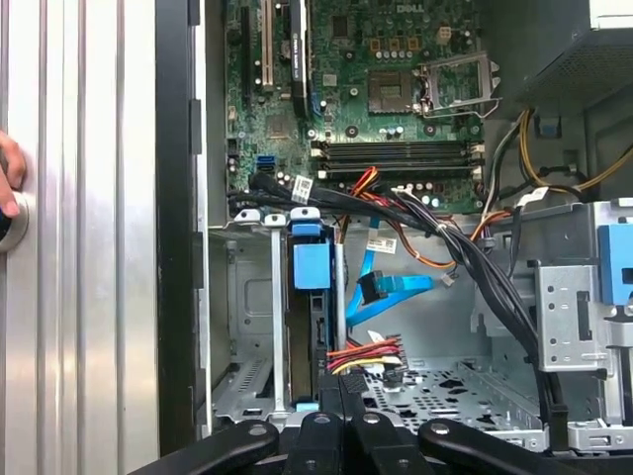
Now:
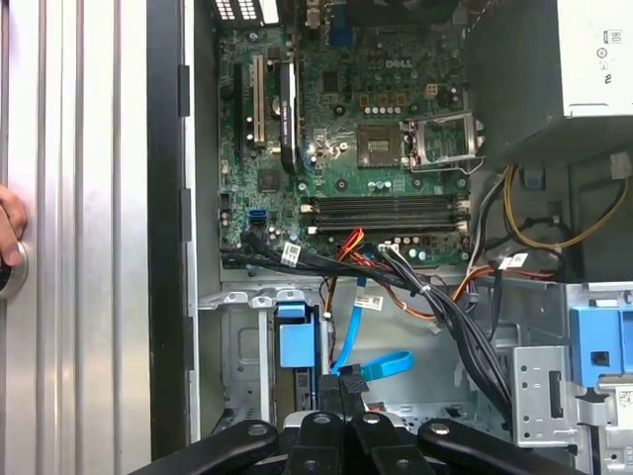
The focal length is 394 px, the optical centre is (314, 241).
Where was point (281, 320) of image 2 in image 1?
[295, 239]
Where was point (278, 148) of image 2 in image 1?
[287, 93]
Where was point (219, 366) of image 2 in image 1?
[225, 317]
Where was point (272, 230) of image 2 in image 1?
[281, 176]
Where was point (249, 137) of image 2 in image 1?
[257, 81]
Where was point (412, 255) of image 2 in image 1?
[425, 202]
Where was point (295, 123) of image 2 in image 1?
[306, 56]
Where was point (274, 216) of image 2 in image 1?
[283, 163]
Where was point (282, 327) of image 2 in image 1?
[296, 246]
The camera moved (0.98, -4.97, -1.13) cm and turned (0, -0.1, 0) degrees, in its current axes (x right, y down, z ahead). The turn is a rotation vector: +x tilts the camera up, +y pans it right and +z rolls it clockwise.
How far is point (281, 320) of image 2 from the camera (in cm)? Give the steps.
Match in image 1: (295, 239)
Lens distortion: small
With the camera's turn undone = (295, 239) rotated by (0, 0.1, 0) degrees = (296, 239)
Disparity in y = 239 - 320 = -81 px
Pixels from centre = 239 - 241 = -2 px
Depth = (focal length * move down - pixels from centre * move ahead) / disparity = (394 * (-4.97) - (-2) * (-1.13)) / (-81) = (-1958.18 - 2.26) / (-81) = -1960.44 / (-81) = 24.2 cm
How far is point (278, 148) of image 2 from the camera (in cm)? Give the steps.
Match in image 1: (287, 93)
Lens distortion: small
With the camera's turn undone = (287, 93) rotated by (0, 0.1, 0) degrees = (288, 93)
Disparity in y = 93 - 148 = -55 px
Pixels from centre = 93 - 241 = -148 px
Depth = (focal length * move down - pixels from centre * move ahead) / disparity = (394 * (-4.97) - (-148) * (-1.13)) / (-55) = (-1958.18 - 167.24) / (-55) = -2125.42 / (-55) = 38.6 cm
